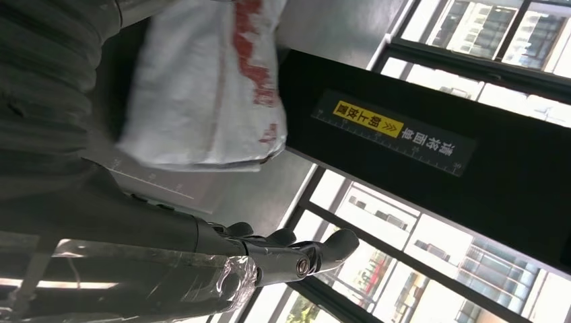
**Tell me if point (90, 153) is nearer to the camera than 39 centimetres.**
yes

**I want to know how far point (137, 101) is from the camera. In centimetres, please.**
29.9

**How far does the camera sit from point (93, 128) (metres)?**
0.289

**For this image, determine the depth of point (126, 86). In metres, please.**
0.299

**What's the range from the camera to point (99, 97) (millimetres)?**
281

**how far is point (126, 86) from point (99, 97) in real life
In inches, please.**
1.1

